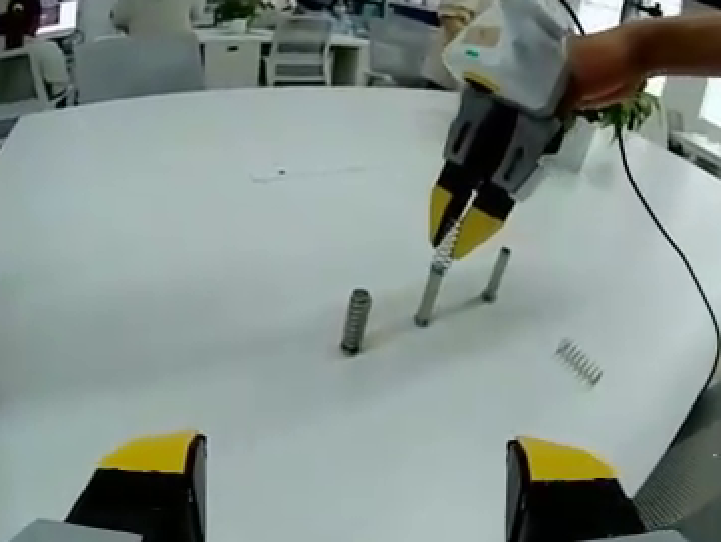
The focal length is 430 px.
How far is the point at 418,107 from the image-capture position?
1138 millimetres

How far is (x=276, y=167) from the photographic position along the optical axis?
62.7 centimetres

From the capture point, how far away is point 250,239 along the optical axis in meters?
0.453

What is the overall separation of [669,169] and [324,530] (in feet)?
5.140

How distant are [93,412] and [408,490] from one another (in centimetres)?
22.0

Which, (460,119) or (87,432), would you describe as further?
(460,119)

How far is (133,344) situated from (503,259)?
1.114 ft

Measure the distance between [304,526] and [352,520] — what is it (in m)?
0.029

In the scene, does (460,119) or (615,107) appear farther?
(615,107)

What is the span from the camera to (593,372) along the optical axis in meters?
0.342

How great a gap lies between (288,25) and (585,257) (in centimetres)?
291.0

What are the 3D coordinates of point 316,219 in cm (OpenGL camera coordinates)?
(-5.4, 6.2, -50.9)

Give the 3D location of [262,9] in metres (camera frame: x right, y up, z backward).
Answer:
(-0.865, 2.257, -3.106)

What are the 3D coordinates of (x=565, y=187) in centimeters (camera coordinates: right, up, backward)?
(40.5, 16.1, -75.8)

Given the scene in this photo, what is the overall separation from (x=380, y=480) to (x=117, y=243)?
1.180 feet

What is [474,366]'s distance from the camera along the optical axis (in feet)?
1.123

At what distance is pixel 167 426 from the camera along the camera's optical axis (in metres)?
0.253

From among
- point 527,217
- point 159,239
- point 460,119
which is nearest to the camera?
point 460,119

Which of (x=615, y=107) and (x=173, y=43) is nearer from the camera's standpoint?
(x=615, y=107)

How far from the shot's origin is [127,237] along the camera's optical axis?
0.422m

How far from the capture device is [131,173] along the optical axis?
55.4cm

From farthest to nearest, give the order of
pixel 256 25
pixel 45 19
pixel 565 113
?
pixel 256 25
pixel 45 19
pixel 565 113

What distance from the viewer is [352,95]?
1152 mm
